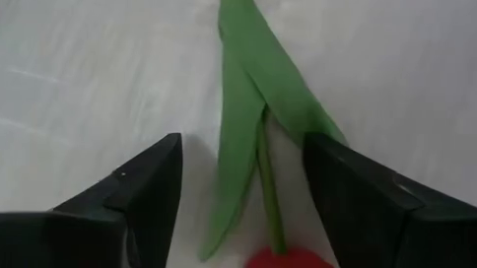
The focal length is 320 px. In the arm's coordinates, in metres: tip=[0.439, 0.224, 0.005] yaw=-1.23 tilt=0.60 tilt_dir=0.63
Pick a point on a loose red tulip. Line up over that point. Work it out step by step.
Loose red tulip: at (268, 164)
Spot straight below the gripper: (243, 149)
Error right in the picture ≈ 0.009 m
Error up in the picture ≈ -0.005 m
Picture right, in the arm's axes = (cos(yaw), sin(yaw)) = (cos(-1.23), sin(-1.23)) = (0.334, -0.942)
Picture up, in the arm's axes = (-sin(yaw), cos(yaw)) = (0.942, 0.334)
Move = error right * picture right + error up * picture up = 0.009 * (0.334, -0.942) + (-0.005) * (0.942, 0.334) = (-0.002, -0.010) m
Goal = tip + move = (0.439, 0.224) + (-0.002, -0.010) = (0.437, 0.214) m
Distance to move = sqrt((-0.002)^2 + (-0.010)^2) = 0.010 m
Lined up before moving (within 0.02 m)? 0.010 < 0.02, so yes
